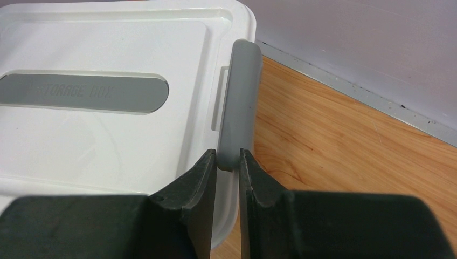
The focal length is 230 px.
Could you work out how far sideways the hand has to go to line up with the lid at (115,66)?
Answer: 3.5 in to the left.
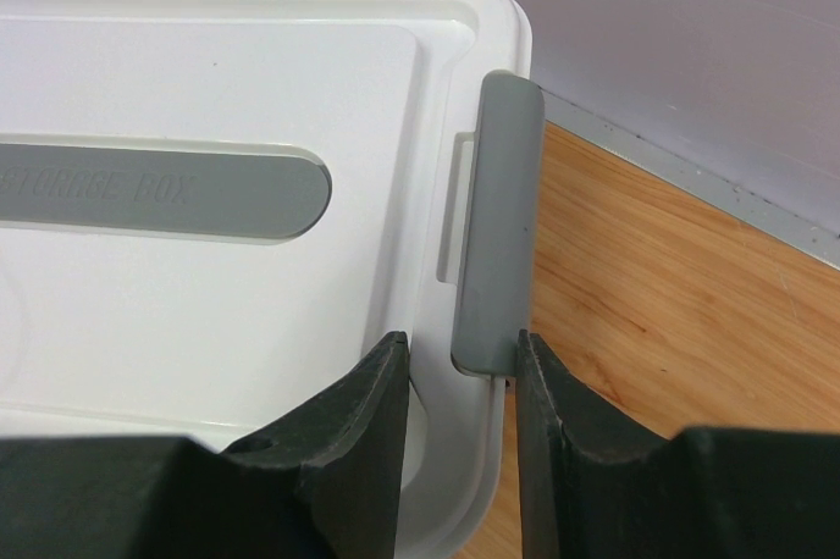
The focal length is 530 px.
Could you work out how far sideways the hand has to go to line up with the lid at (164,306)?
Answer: 3.4 in to the left.
